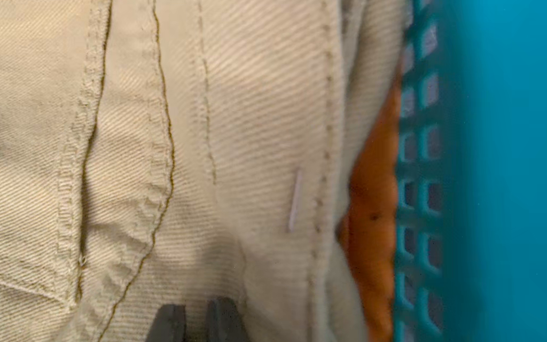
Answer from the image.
Input: How far is pixel 159,7 from where the picture was taken in inches?
Output: 4 in
Input: From the viewpoint of this shot, is pixel 29,252 under 9 in away? Return a boolean.
Output: True
Input: Give me the direct distance from pixel 35,174 to pixel 159,7. Give it in inches.
Output: 3 in
Input: how far away is pixel 314,0 from pixel 172,290
Give it in inches.
Output: 3 in
Input: What's the depth to pixel 314,0 in inches?
Output: 3 in
Input: Which is more close to camera, pixel 9,79 or pixel 172,290?
Output: Pixel 172,290
